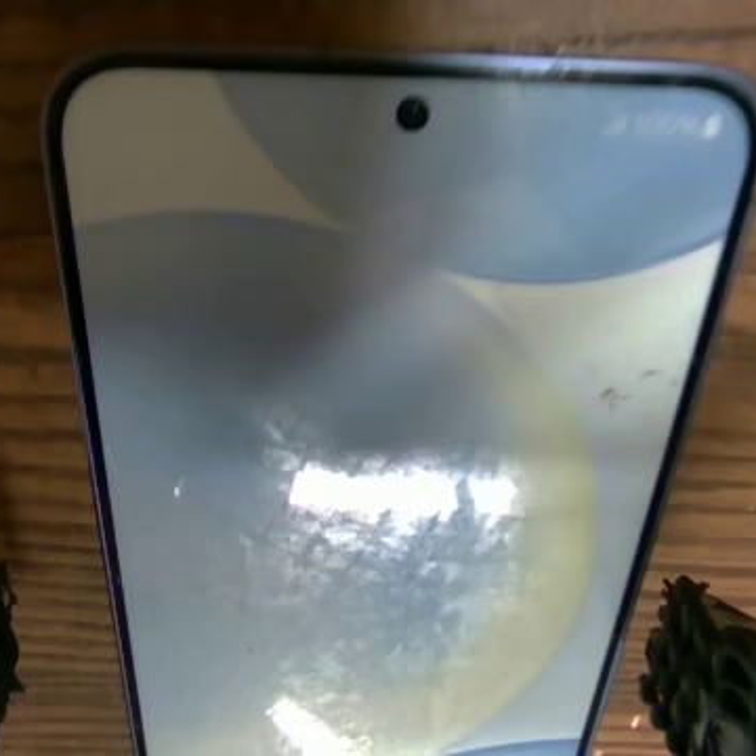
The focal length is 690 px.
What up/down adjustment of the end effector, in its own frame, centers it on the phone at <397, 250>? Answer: 5.0 cm up.
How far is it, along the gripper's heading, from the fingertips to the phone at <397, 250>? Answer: Approx. 1.1 cm.
